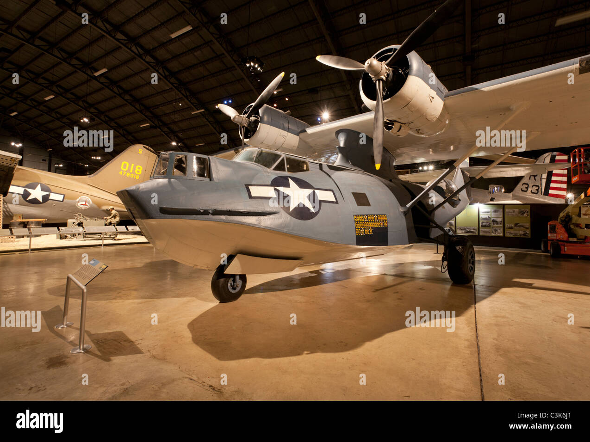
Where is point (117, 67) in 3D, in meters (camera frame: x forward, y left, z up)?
(19.70, 13.31, 11.53)

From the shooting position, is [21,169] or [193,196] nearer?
[193,196]

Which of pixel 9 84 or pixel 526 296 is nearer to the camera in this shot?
pixel 526 296

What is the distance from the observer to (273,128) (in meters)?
7.30

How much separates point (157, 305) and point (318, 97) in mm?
17916

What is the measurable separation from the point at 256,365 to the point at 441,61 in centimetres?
1807

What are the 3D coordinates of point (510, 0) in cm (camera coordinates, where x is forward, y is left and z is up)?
(1153, -941, 963)

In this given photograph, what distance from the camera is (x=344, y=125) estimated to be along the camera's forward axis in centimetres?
682

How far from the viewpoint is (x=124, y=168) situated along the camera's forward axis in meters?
13.4

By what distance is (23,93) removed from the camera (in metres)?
24.2

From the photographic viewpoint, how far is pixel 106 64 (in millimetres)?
19481

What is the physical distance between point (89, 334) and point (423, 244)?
19.5m

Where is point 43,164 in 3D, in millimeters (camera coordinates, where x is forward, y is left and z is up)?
(36241, 34677, 7746)

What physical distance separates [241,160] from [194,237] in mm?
1387

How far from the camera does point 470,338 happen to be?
3242mm

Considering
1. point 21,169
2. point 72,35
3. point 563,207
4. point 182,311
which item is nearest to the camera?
point 182,311

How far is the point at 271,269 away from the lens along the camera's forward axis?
3676 millimetres

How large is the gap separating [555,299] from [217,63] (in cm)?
2011

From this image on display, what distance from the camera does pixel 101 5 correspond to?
15.0 metres

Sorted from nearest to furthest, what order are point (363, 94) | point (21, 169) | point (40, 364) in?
1. point (40, 364)
2. point (363, 94)
3. point (21, 169)

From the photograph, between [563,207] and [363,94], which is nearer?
[363,94]

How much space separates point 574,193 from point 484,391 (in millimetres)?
22399

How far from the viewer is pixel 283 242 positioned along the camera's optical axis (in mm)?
3382
